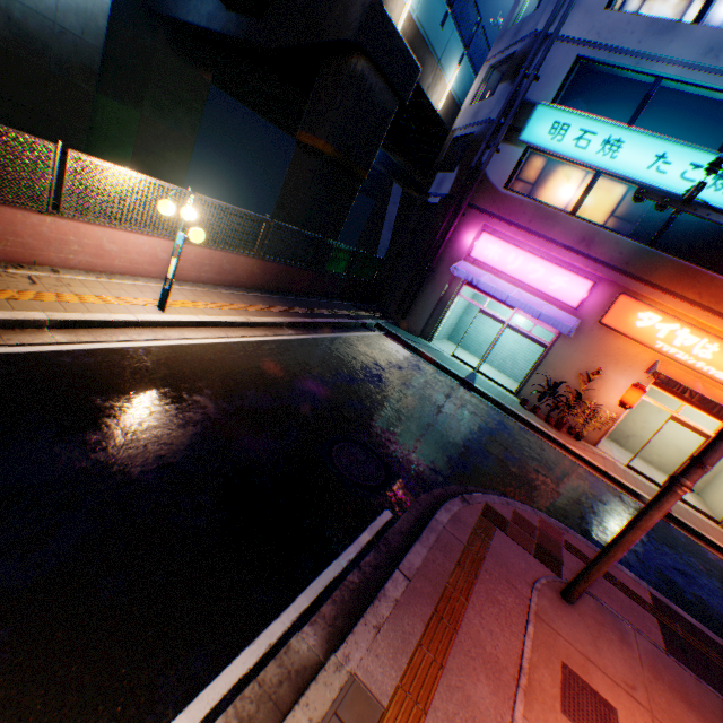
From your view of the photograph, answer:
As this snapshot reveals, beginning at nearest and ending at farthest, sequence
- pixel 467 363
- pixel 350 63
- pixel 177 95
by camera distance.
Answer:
pixel 350 63
pixel 467 363
pixel 177 95

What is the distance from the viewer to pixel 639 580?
6859 mm

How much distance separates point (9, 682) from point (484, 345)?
59.5 feet

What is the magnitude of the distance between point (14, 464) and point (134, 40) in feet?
68.7

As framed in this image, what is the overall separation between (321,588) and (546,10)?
18.8 metres

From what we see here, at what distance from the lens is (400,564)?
15.1 ft

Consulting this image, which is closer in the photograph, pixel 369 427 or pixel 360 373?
pixel 369 427

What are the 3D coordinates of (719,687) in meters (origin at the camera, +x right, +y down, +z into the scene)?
(5.21, 4.75, 5.27)

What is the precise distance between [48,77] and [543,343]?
2115 cm

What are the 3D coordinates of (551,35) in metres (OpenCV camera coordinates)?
(6.60, -11.30, 12.54)

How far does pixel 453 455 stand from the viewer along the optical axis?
8.33 m

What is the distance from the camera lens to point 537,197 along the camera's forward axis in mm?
14055

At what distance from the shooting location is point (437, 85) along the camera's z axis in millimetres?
16609

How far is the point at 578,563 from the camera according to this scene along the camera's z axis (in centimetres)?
643

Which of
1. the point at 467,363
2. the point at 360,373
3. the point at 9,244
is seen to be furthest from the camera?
the point at 467,363

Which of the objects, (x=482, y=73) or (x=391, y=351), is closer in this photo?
(x=391, y=351)

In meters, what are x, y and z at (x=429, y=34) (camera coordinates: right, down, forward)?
(2.73, -13.07, 14.45)

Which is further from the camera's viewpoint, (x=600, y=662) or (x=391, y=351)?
(x=391, y=351)

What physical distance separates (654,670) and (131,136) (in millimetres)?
25557

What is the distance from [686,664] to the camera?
538cm

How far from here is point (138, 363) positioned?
6094 mm

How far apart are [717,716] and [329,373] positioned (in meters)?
8.33

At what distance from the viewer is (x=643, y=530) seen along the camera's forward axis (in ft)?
15.9
